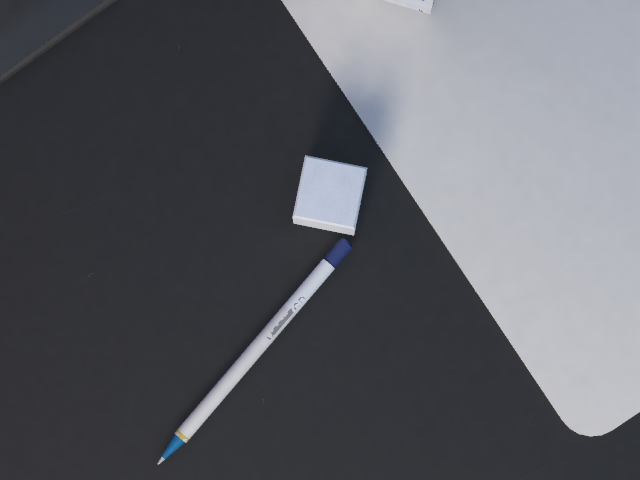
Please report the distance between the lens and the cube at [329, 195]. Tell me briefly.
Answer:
0.866 m or so.
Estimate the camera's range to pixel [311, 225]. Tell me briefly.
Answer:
Its depth is about 0.885 m.
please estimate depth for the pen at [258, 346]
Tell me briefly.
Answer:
Its depth is about 0.881 m.
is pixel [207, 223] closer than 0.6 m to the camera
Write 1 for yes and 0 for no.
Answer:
0
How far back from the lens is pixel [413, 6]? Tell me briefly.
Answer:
That's 0.894 m.
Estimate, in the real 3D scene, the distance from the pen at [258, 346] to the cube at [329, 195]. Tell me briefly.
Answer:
Somewhere around 0.077 m.
